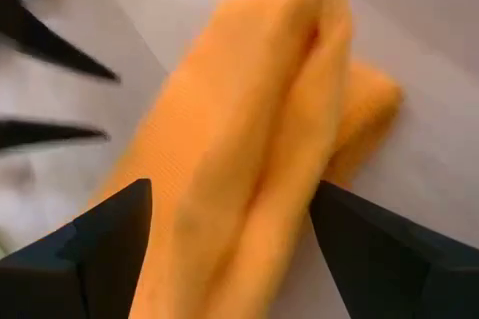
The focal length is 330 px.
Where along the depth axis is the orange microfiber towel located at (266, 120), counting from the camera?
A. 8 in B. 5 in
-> B.
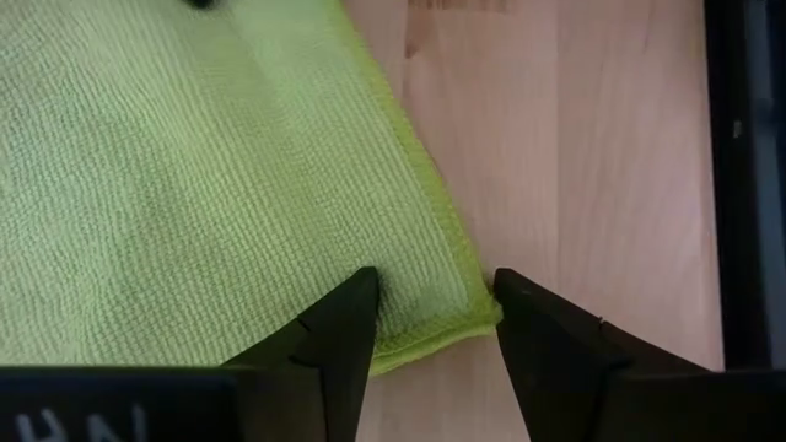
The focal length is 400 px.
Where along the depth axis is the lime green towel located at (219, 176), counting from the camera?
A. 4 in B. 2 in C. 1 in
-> A.
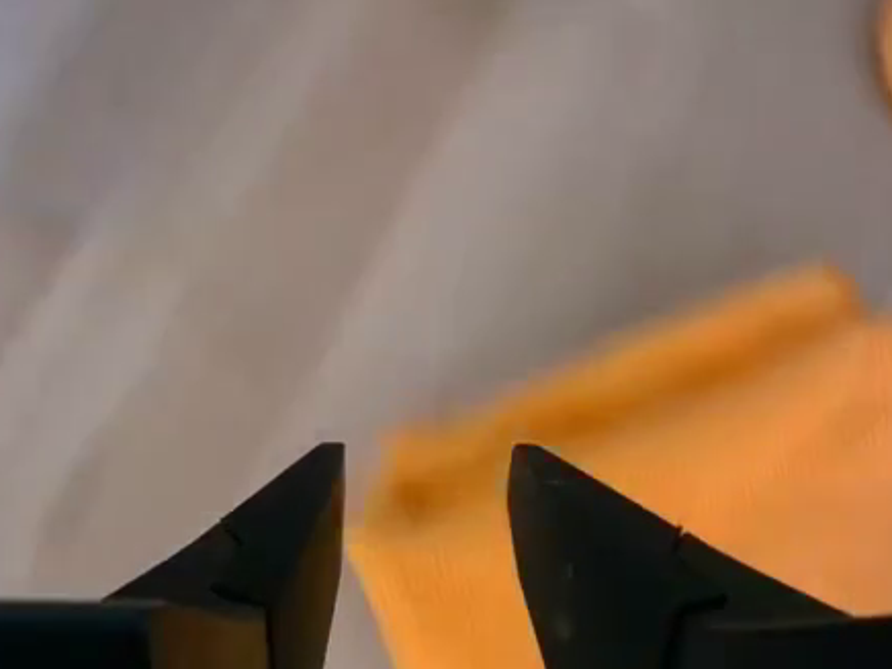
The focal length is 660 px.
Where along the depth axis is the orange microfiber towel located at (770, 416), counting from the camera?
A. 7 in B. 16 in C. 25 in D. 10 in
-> A.
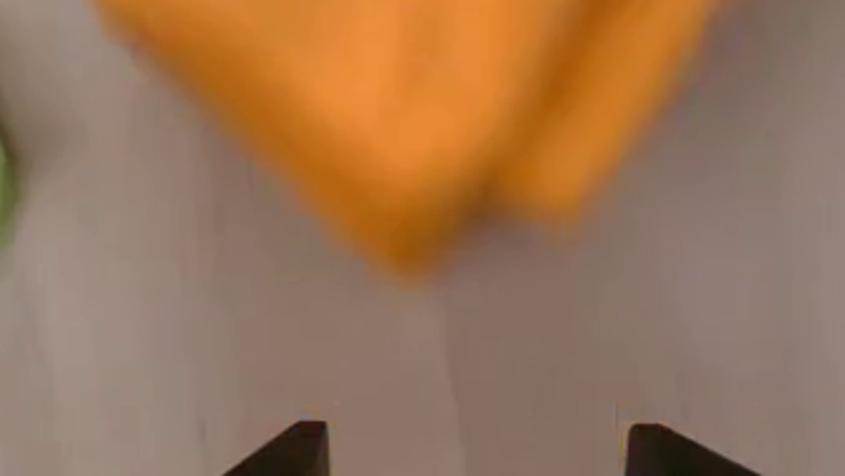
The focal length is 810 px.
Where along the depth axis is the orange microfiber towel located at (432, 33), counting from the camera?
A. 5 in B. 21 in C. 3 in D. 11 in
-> A.
